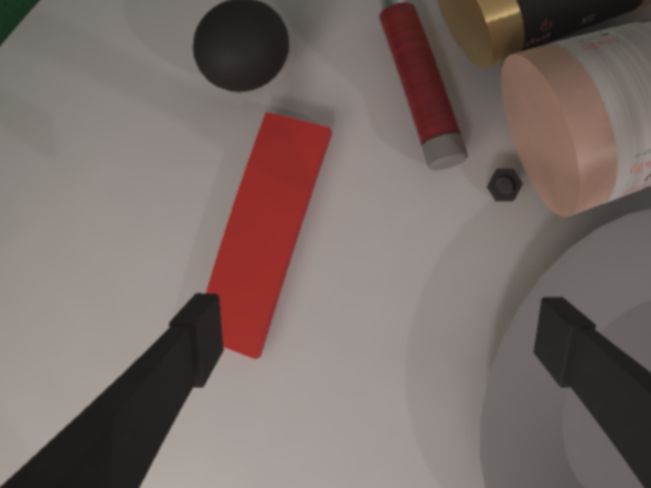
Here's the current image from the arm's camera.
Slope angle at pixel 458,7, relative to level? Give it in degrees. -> 90 degrees
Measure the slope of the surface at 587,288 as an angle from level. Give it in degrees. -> 19 degrees
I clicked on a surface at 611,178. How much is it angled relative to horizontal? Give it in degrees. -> 55 degrees
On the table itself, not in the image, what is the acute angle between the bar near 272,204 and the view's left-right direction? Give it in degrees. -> 72 degrees
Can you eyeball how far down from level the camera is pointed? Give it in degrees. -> 79 degrees
